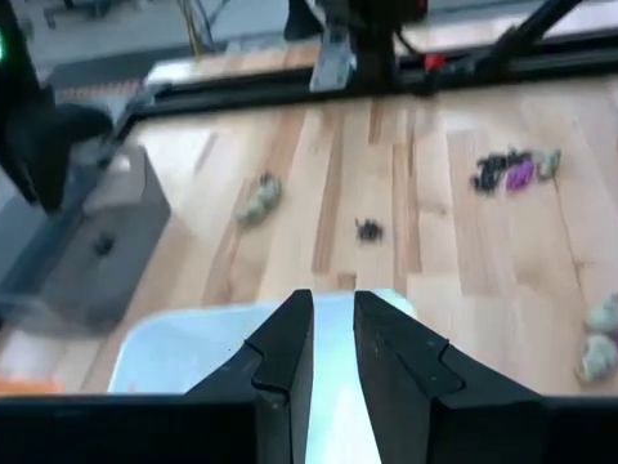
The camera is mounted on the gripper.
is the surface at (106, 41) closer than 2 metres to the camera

no

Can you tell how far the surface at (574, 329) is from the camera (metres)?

approx. 0.308 metres

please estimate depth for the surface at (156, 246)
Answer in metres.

approx. 0.450 metres

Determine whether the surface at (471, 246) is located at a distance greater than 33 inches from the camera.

no

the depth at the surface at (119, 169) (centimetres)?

approx. 47.4 centimetres

